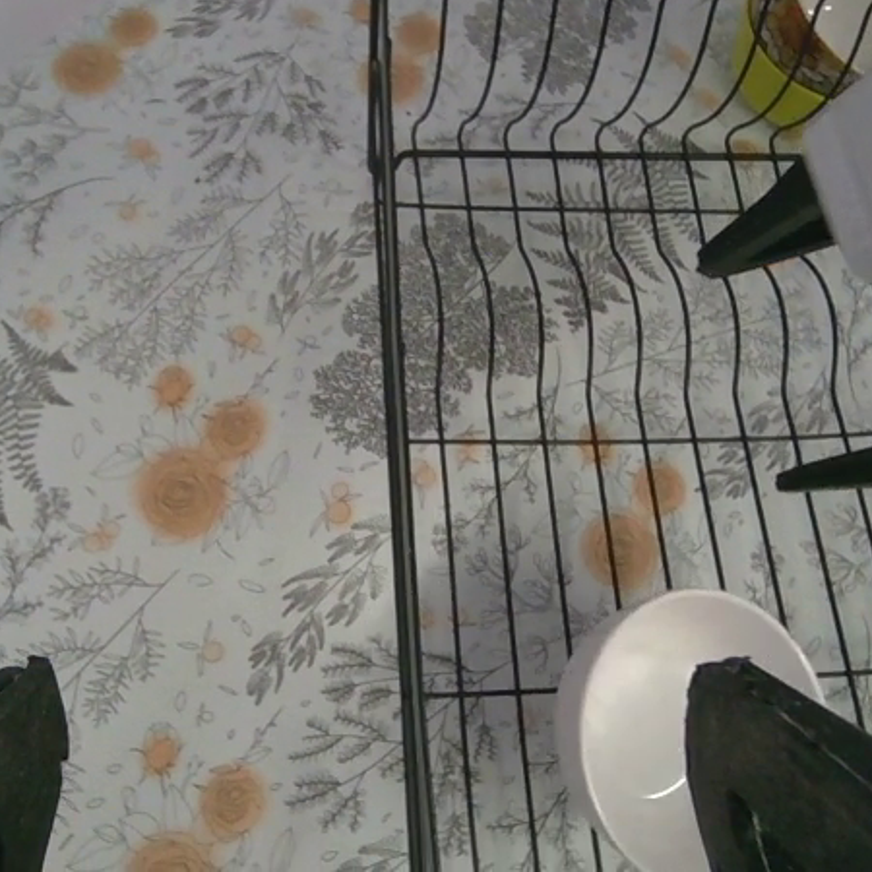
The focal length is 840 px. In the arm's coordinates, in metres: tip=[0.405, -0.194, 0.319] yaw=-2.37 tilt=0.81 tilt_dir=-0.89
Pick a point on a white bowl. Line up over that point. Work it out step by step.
White bowl: pixel (622, 688)
Where the gripper would land: (309, 723)
Offset right in the picture ≈ 0.136 m
Offset up in the picture ≈ 0.013 m
Picture right, in the arm's axes = (cos(yaw), sin(yaw)) = (cos(-2.37), sin(-2.37)) = (-0.717, -0.697)
Picture up, in the arm's axes = (-sin(yaw), cos(yaw)) = (0.697, -0.717)
Move = offset right × picture right + offset up × picture up = 0.136 × (-0.717, -0.697) + 0.013 × (0.697, -0.717) = (-0.088, -0.104) m
Goal = tip + move = (0.405, -0.194) + (-0.088, -0.104) = (0.317, -0.298) m
Distance to move = √((-0.088)² + (-0.104)²) = 0.136 m
Already lined up (within 0.02 m)? 0.136 ≥ 0.02, so no
